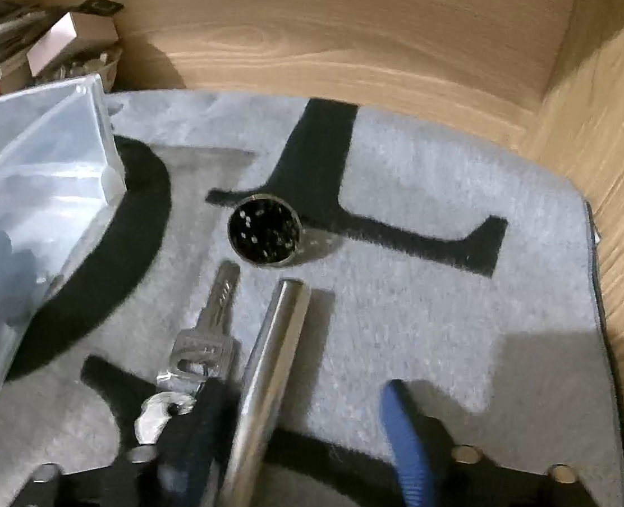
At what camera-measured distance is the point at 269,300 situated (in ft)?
0.472

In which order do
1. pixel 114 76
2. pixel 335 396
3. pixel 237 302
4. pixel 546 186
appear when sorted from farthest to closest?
pixel 114 76
pixel 546 186
pixel 237 302
pixel 335 396

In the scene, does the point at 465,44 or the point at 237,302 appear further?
the point at 465,44

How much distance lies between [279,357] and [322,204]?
98mm

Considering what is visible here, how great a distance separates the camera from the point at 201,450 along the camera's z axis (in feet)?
0.257

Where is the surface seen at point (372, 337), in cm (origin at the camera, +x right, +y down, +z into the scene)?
(2.5, 3.4, 13.7)

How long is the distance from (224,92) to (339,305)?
0.232 metres

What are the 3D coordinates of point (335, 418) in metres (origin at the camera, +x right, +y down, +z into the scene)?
(0.009, 0.058, 0.112)

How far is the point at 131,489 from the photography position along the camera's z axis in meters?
0.054

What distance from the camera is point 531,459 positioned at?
10.1 centimetres

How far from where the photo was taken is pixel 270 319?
4.96 inches

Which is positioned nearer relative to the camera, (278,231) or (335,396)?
(335,396)

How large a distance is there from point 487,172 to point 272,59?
0.727 ft

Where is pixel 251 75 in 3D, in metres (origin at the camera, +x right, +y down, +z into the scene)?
(-0.058, -0.181, 0.311)

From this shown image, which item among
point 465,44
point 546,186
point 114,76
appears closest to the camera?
point 546,186

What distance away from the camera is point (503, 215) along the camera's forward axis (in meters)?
0.197

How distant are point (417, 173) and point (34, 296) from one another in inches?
9.19

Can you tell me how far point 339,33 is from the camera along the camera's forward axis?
270 millimetres

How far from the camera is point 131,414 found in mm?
104

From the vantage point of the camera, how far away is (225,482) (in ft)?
0.277

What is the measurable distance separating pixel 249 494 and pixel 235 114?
250mm

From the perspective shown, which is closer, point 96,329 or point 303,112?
point 96,329

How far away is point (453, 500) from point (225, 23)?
37.0cm
